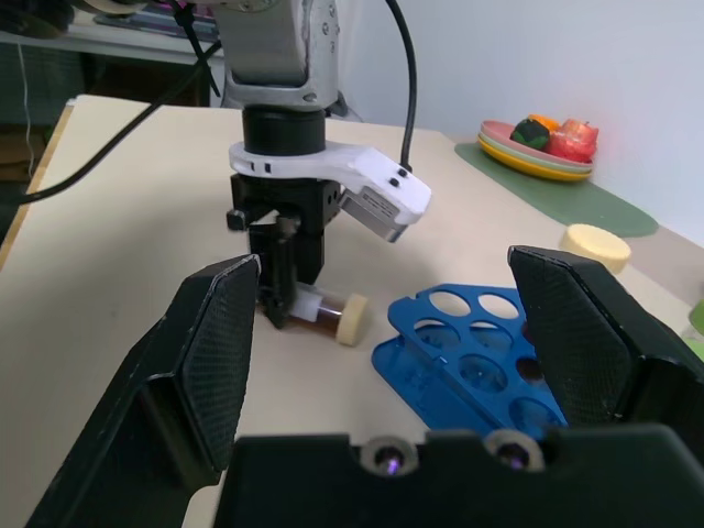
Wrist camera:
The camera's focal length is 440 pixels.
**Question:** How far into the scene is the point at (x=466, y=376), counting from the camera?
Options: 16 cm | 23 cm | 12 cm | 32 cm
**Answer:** 23 cm

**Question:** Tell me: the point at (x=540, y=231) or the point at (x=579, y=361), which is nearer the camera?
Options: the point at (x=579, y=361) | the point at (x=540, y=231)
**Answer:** the point at (x=579, y=361)

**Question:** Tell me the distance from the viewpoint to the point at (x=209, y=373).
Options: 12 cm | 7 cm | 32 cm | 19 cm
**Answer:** 7 cm

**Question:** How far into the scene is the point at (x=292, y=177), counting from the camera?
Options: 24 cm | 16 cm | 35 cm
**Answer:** 24 cm

